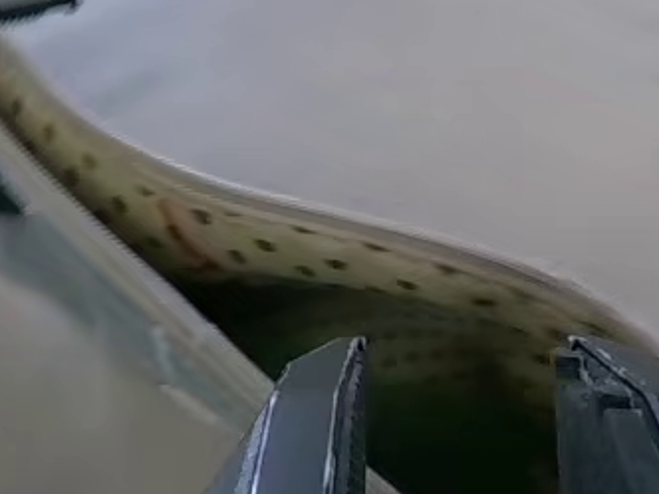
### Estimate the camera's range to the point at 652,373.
Maybe 3.1 inches.

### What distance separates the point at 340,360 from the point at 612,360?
1.2 inches

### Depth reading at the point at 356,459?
Looks like 2.9 inches.

